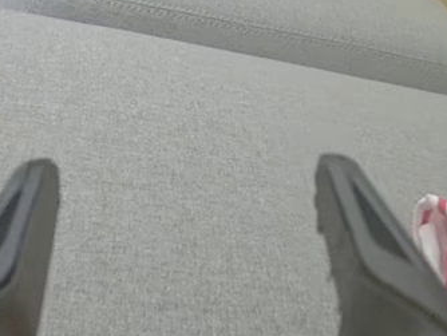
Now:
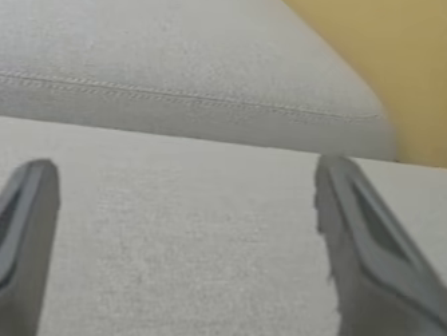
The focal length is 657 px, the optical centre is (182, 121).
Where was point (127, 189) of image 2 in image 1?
[248, 90]
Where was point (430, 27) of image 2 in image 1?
out of view
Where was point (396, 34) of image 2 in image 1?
out of view
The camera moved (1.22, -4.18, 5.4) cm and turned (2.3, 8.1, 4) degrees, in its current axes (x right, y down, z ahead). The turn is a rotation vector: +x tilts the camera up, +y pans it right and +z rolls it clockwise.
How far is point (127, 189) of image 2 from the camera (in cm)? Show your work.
Same point in image 1: (248, 90)
Lens distortion: small
With the camera's turn undone = (248, 90) rotated by (-2.3, -8.1, -4) degrees = (154, 115)
Shift in y = 115 - 189 = -74 px
Pixels from centre = 115 - 121 = -6 px
Depth = (focal length * move down - pixels from centre * move ahead) / shift = (657 * (-4.18) - (-6) * 5.4) / (-74) = (-2746.26 - (-32.4)) / (-74) = -2713.86 / (-74) = 36.7 cm
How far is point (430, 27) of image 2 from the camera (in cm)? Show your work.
Same point in image 1: out of view, so can't triangulate
Depth: about 75.8 cm
